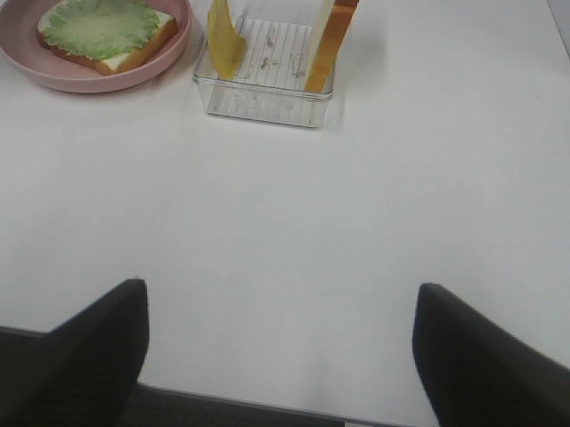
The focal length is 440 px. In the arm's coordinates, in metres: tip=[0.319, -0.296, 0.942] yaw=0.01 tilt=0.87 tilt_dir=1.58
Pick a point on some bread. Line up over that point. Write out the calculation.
Bread: at (121, 62)
Spot straight below the gripper: (278, 393)
Gap right in the image: about -0.157 m
Gap up in the image: about 0.310 m
Image right, in the arm's axes = (cos(yaw), sin(yaw)) = (cos(0.01), sin(0.01)) = (1.000, 0.010)
Image up, in the arm's axes = (-sin(yaw), cos(yaw)) = (-0.010, 1.000)
Move = gap right * image right + gap up * image up = -0.157 * (1.000, 0.010) + 0.310 * (-0.010, 1.000) = (-0.160, 0.308) m
Target = tip + move = (0.319, -0.296) + (-0.160, 0.308) = (0.159, 0.012) m
Distance to move = sqrt((-0.160)^2 + 0.308^2) = 0.347 m
Lined up before moving (within 0.02 m)? 0.347 >= 0.02, so no
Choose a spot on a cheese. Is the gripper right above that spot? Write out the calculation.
Cheese: at (226, 44)
Spot straight below the gripper: (278, 393)
Gap right in the image: about -0.053 m
Gap up in the image: about 0.339 m
Image right, in the arm's axes = (cos(yaw), sin(yaw)) = (cos(0.01), sin(0.01)) = (1.000, 0.010)
Image up, in the arm's axes = (-sin(yaw), cos(yaw)) = (-0.010, 1.000)
Move = gap right * image right + gap up * image up = -0.053 * (1.000, 0.010) + 0.339 * (-0.010, 1.000) = (-0.056, 0.338) m
Target = tip + move = (0.319, -0.296) + (-0.056, 0.338) = (0.263, 0.042) m
Distance to move = sqrt((-0.056)^2 + 0.338^2) = 0.343 m
Lined up (within 0.02 m)? 0.343 >= 0.02, so no
